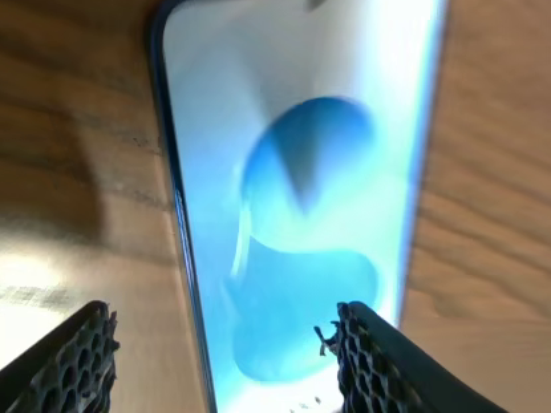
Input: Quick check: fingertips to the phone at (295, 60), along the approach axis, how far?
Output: 3.1 centimetres
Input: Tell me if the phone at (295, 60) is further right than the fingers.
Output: Yes
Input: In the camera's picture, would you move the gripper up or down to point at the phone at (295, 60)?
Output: Up
